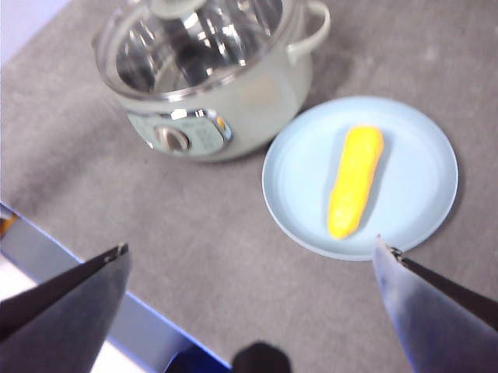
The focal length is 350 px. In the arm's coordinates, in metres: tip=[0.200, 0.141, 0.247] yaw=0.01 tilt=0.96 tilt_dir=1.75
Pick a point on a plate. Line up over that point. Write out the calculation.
Plate: at (420, 163)
Going straight down, the gripper lands at: (311, 346)
Error right in the picture ≈ 0.132 m
Error up in the picture ≈ 0.174 m
Picture right, in the arm's axes = (cos(yaw), sin(yaw)) = (cos(0.01), sin(0.01)) = (1.000, 0.010)
Picture up, in the arm's axes = (-sin(yaw), cos(yaw)) = (-0.010, 1.000)
Move = error right × picture right + error up × picture up = 0.132 × (1.000, 0.010) + 0.174 × (-0.010, 1.000) = (0.130, 0.175) m
New position = tip + move = (0.200, 0.141) + (0.130, 0.175) = (0.330, 0.316) m
Distance to move = √(0.130² + 0.175²) = 0.218 m
Lined up to begin with (within 0.02 m)? 0.218 ≥ 0.02, so no
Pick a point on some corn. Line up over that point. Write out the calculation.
Corn: at (354, 182)
Going straight down, the gripper lands at: (311, 346)
Error right in the picture ≈ 0.058 m
Error up in the picture ≈ 0.144 m
Picture right, in the arm's axes = (cos(yaw), sin(yaw)) = (cos(0.01), sin(0.01)) = (1.000, 0.010)
Picture up, in the arm's axes = (-sin(yaw), cos(yaw)) = (-0.010, 1.000)
Move = error right × picture right + error up × picture up = 0.058 × (1.000, 0.010) + 0.144 × (-0.010, 1.000) = (0.057, 0.145) m
New position = tip + move = (0.200, 0.141) + (0.057, 0.145) = (0.257, 0.286) m
Distance to move = √(0.057² + 0.145²) = 0.156 m
Lined up to begin with (within 0.02 m)? 0.156 ≥ 0.02, so no
